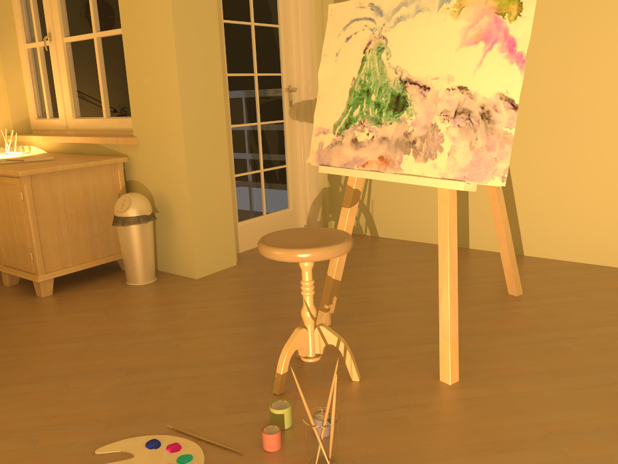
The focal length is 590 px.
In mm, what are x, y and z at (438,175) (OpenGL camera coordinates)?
(464, 202, -2112)

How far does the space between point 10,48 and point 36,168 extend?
5.74 feet

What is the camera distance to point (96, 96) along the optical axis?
158 inches

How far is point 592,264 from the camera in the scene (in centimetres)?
346

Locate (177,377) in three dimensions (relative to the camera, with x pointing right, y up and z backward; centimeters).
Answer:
(-51, -57, -231)

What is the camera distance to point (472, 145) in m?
2.01

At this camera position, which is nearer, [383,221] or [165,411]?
[165,411]

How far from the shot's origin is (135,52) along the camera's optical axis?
11.3 feet

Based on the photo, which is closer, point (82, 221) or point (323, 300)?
point (323, 300)

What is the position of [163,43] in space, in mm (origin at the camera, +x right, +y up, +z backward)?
(-806, 1046, -3281)

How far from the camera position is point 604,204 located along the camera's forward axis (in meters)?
3.37

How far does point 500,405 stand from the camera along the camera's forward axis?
1998 millimetres

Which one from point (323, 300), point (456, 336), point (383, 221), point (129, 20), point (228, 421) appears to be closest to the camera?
point (228, 421)

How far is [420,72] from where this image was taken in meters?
2.21

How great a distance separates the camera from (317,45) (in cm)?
429

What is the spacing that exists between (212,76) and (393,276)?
158 centimetres

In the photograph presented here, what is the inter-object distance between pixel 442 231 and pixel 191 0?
2050 mm

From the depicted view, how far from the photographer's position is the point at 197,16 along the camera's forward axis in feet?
10.9

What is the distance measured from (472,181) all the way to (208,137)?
75.9 inches

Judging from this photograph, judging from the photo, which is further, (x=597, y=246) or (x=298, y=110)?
(x=298, y=110)

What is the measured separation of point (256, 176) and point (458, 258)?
1500 millimetres

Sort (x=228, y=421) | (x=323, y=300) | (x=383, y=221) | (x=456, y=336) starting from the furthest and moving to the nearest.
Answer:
(x=383, y=221) → (x=323, y=300) → (x=456, y=336) → (x=228, y=421)

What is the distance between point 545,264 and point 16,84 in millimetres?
3984
